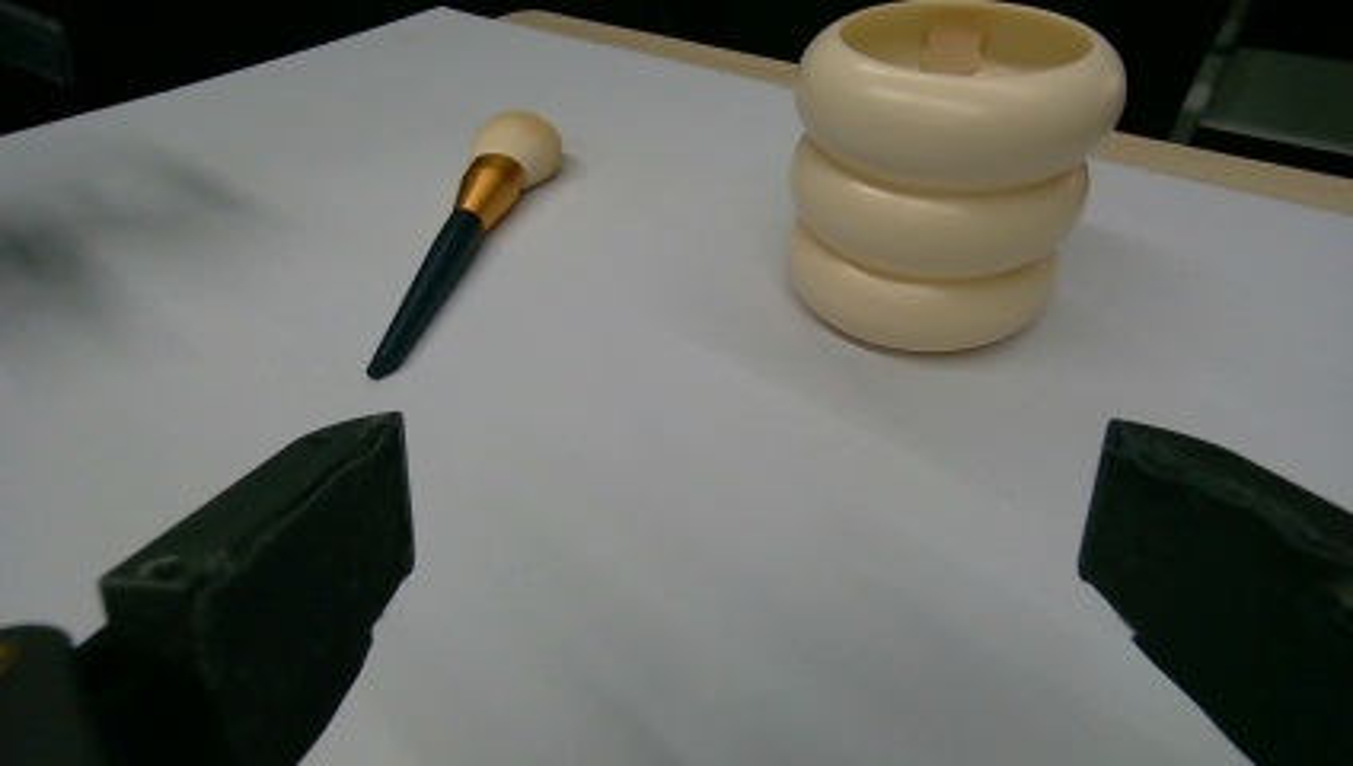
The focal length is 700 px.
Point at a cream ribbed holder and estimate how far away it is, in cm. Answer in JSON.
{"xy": [962, 94], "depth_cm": 19.8}
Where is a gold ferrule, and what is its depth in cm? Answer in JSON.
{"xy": [496, 177], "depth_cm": 33.8}
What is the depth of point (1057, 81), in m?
0.197
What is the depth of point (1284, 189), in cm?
37.1
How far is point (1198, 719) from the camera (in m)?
0.157
